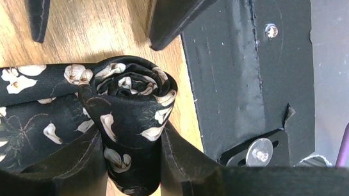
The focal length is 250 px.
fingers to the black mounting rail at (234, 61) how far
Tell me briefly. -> approx 91 mm
